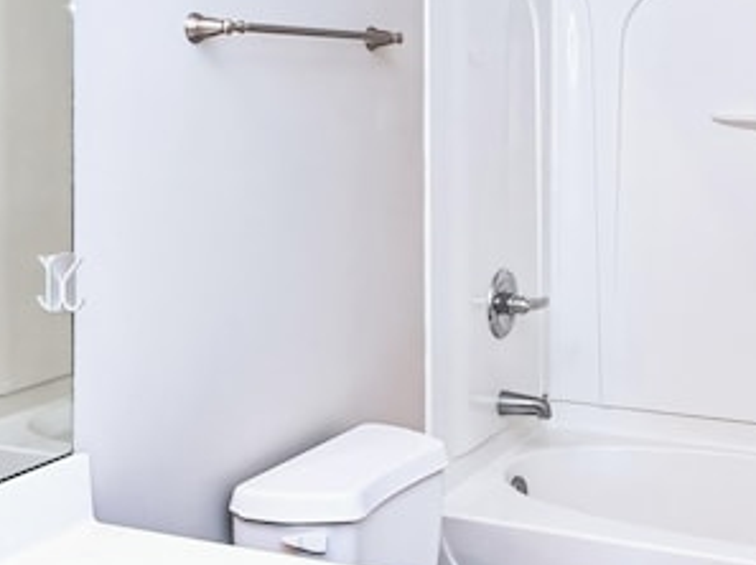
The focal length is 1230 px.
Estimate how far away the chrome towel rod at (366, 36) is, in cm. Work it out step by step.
Edges: (182, 27), (403, 36)
Real span ≈ 34.0 cm
Span in pixels = √((403 − 182)² + (36 − 27)²) = 221 px
Distance from the camera = focal length × real span ÷ span in pixels = 1230 × 34.0 ÷ 221 = 189.2 cm
